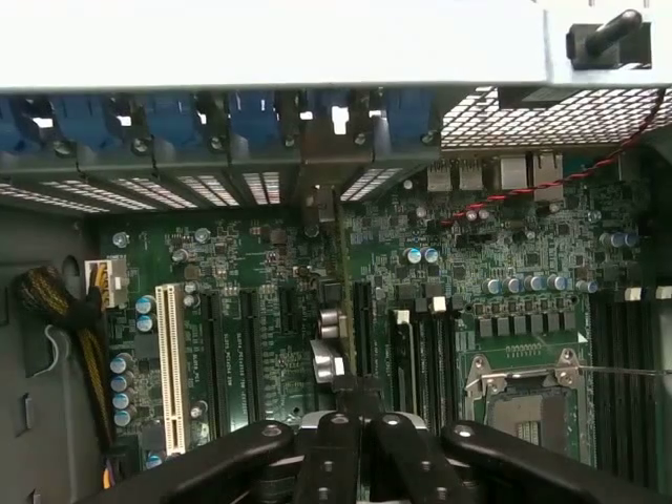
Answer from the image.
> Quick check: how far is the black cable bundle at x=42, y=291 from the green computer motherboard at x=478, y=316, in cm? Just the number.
21.2
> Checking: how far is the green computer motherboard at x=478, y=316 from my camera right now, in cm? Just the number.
24.0
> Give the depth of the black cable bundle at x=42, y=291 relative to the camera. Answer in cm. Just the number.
14.9
